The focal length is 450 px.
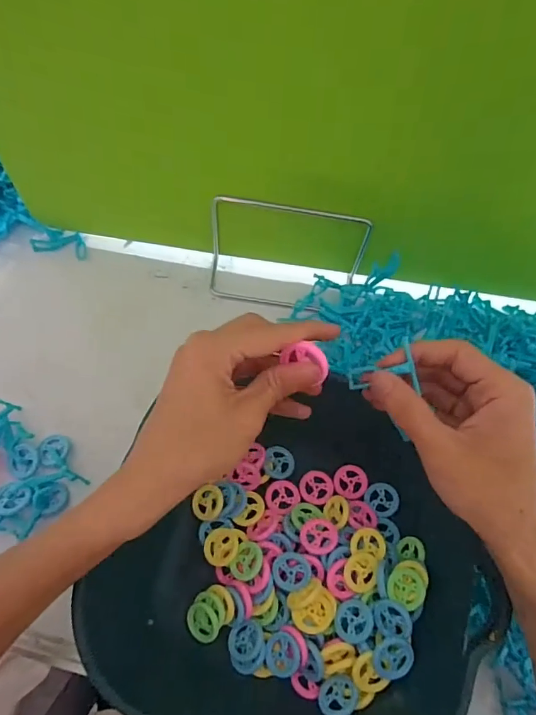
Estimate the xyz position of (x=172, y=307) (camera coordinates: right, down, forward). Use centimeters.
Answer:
(-9.6, -4.8, 46.7)

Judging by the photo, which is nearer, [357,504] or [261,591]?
[261,591]

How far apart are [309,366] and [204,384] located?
63 millimetres

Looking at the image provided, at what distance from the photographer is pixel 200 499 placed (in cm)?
36.9

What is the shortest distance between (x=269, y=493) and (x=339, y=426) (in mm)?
88

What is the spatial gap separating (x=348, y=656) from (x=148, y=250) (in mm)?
432

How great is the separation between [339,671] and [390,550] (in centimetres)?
10.1

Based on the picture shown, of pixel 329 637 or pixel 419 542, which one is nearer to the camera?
pixel 329 637

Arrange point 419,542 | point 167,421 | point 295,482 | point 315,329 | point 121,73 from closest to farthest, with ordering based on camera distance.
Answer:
point 167,421 < point 315,329 < point 419,542 < point 295,482 < point 121,73

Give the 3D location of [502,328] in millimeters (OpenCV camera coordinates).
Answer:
(230, -26, 449)

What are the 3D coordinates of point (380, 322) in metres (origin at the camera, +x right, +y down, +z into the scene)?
(0.112, -0.033, 0.456)

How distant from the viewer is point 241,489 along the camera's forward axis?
37.0 centimetres

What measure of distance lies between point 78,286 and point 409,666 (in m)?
0.445

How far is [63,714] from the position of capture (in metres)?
0.429

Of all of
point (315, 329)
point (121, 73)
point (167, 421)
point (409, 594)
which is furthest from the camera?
point (121, 73)

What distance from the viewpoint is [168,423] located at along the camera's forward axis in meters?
0.229

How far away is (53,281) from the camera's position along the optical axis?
468mm

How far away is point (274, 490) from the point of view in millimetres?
381

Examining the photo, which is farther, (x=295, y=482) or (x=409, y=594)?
(x=295, y=482)

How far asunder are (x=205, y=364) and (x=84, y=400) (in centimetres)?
23.5

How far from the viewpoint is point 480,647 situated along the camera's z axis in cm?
25.8

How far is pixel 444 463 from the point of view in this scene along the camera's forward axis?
0.237 metres

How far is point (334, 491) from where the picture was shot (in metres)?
0.382
